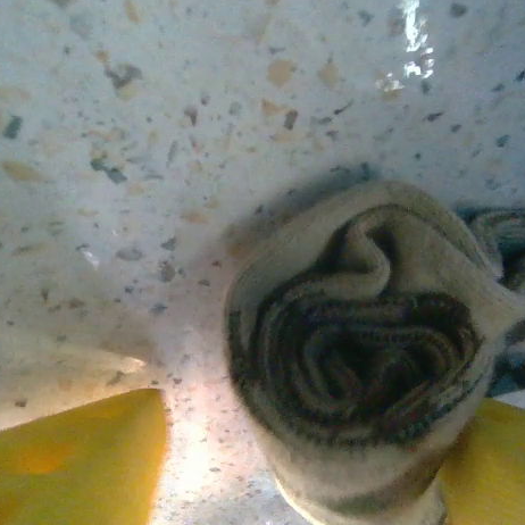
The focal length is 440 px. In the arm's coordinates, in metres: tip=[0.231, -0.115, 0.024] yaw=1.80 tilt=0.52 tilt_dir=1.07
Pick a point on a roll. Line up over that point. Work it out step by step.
Roll: pixel (358, 353)
Spot straight below the gripper: (271, 350)
Error right in the picture ≈ 0.011 m
Error up in the picture ≈ 0.021 m
Picture right, in the arm's axes = (cos(yaw), sin(yaw)) = (cos(1.80), sin(1.80)) = (-0.227, 0.974)
Picture up, in the arm's axes = (-sin(yaw), cos(yaw)) = (-0.974, -0.227)
Move = error right * picture right + error up * picture up = 0.011 * (-0.227, 0.974) + 0.021 * (-0.974, -0.227) = (-0.023, 0.006) m
Goal = tip + move = (0.231, -0.115) + (-0.023, 0.006) = (0.208, -0.109) m
Length of the move = sqrt((-0.023)^2 + 0.006^2) = 0.024 m
Lined up before moving (within 0.02 m)? 0.024 >= 0.02, so no
